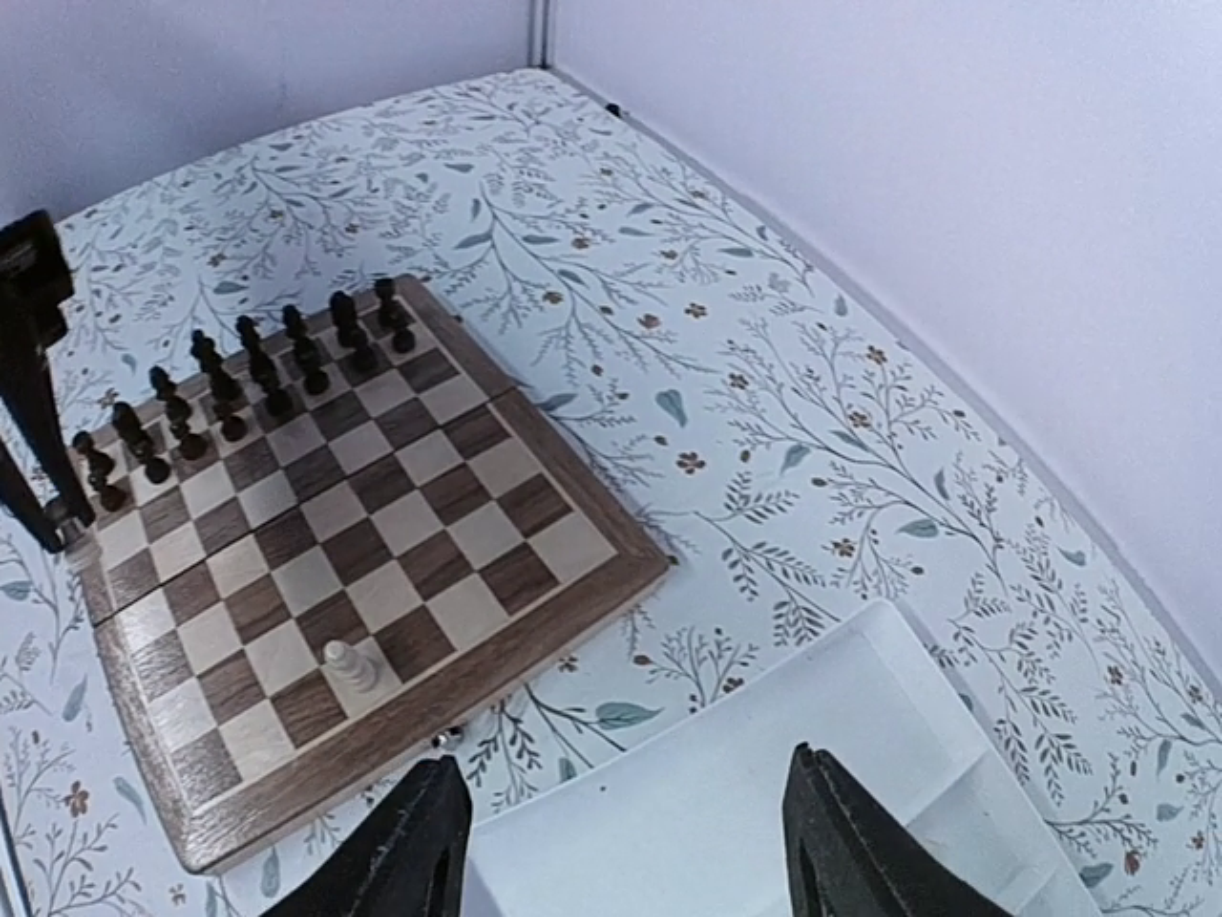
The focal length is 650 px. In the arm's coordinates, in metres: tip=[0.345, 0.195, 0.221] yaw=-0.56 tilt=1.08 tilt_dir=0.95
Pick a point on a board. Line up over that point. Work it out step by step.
Board: at (413, 520)
Going straight down, the gripper lands at: (574, 843)
Offset right in the image ~ -0.087 m
Offset up in the image ~ 0.156 m
Image right, in the arm's axes = (cos(yaw), sin(yaw)) = (cos(-0.56), sin(-0.56)) = (0.847, -0.531)
Image up, in the arm's axes = (-sin(yaw), cos(yaw)) = (0.531, 0.847)
Move = offset right * image right + offset up * image up = -0.087 * (0.847, -0.531) + 0.156 * (0.531, 0.847) = (0.009, 0.178) m
Goal = tip + move = (0.345, 0.195) + (0.009, 0.178) = (0.354, 0.373) m
Distance to move = sqrt(0.009**2 + 0.178**2) = 0.178 m
Lined up before moving (within 0.02 m)? 0.178 >= 0.02, so no
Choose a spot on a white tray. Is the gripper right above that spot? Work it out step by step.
White tray: at (669, 831)
Going straight down, the gripper lands at: (574, 843)
Offset right in the image ~ 0.044 m
Offset up in the image ~ 0.005 m
Image right, in the arm's axes = (cos(yaw), sin(yaw)) = (cos(-0.56), sin(-0.56)) = (0.847, -0.531)
Image up, in the arm's axes = (-sin(yaw), cos(yaw)) = (0.531, 0.847)
Move = offset right * image right + offset up * image up = 0.044 * (0.847, -0.531) + 0.005 * (0.531, 0.847) = (0.040, -0.019) m
Goal = tip + move = (0.345, 0.195) + (0.040, -0.019) = (0.385, 0.176) m
Distance to move = sqrt(0.040**2 + (-0.019)**2) = 0.044 m
Lined up (within 0.02 m)? 0.044 >= 0.02, so no
